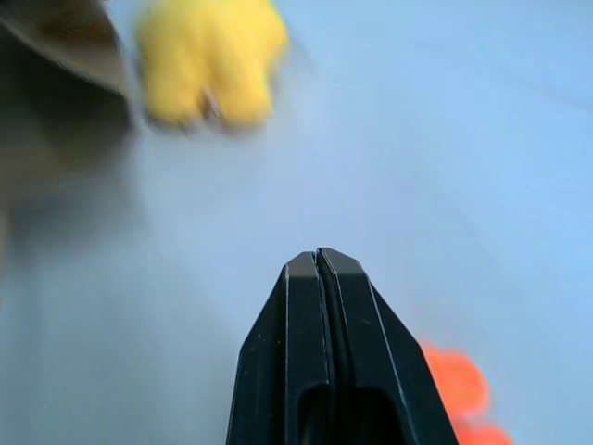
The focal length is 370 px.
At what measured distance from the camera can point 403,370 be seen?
59 millimetres

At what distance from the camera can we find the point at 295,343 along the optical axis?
61 millimetres

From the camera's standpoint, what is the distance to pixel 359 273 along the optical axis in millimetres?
77

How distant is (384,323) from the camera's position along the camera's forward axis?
66mm

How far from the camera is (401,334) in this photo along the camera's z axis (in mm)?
66

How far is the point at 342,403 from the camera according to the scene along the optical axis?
58 mm

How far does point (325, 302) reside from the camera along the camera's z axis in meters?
0.071
